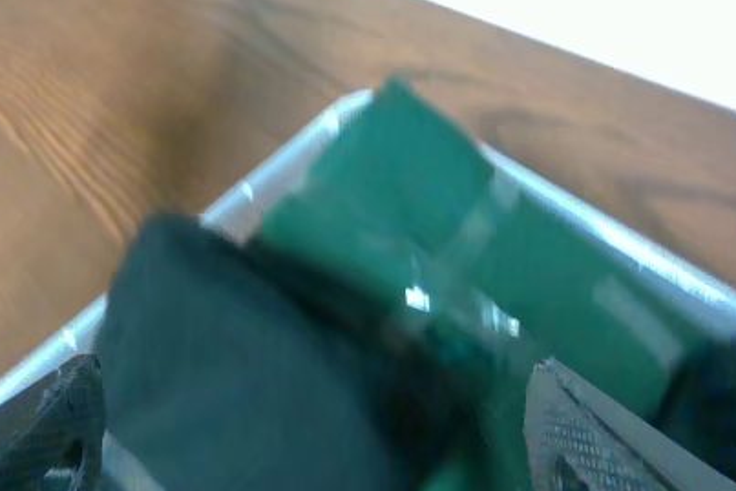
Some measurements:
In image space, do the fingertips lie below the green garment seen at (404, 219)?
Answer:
Yes.
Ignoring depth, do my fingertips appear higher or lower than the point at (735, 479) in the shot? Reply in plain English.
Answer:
In the shot, the fingertips appear higher than the point at (735, 479).
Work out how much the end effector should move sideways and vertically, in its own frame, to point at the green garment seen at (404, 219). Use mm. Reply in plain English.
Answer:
In the gripper's own frame, pointing the fingers straight at the green garment seen at (404, 219) calls for a shift of 35 mm to the right and 39 mm down.
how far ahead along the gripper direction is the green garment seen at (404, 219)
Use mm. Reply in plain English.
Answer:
The fingertips would come level with the green garment seen at (404, 219) after a forward move of 141 mm.
